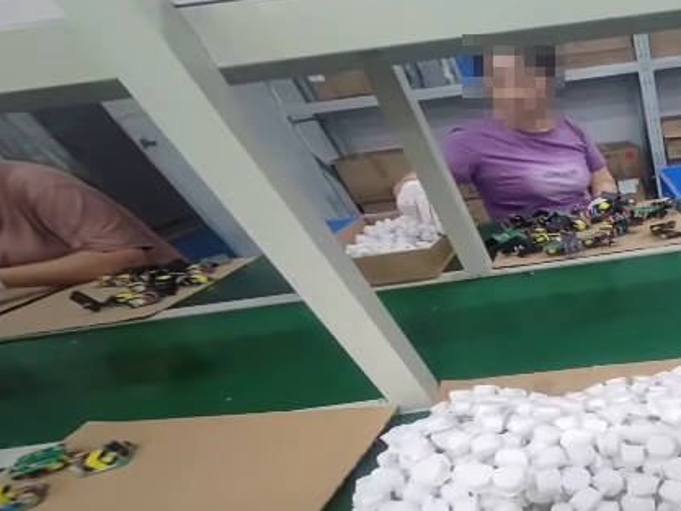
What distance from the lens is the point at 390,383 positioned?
1.766 ft

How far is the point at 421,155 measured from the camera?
2.861 ft

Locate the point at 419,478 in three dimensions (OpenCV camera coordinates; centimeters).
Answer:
(3.3, 19.3, 34.9)

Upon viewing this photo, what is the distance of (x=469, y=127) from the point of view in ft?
4.49

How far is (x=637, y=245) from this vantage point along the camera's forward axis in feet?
2.74

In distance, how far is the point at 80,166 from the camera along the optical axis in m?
7.61

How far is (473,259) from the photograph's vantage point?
3.033ft

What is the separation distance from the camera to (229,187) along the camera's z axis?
1.544 feet

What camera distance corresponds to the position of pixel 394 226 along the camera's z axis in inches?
50.80

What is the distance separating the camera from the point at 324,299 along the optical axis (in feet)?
1.65
